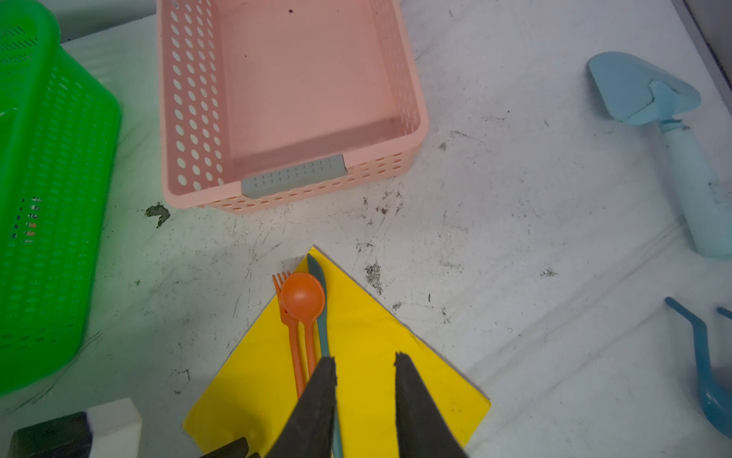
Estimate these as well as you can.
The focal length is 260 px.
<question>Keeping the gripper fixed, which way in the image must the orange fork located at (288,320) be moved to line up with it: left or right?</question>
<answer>Right.</answer>
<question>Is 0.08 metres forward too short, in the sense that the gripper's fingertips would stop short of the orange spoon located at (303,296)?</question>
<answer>Yep.</answer>
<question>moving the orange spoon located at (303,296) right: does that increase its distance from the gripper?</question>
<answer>Nope.</answer>
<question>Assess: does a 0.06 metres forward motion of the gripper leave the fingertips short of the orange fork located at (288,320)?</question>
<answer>Yep.</answer>
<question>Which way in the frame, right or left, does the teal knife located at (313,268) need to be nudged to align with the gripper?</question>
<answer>Right.</answer>
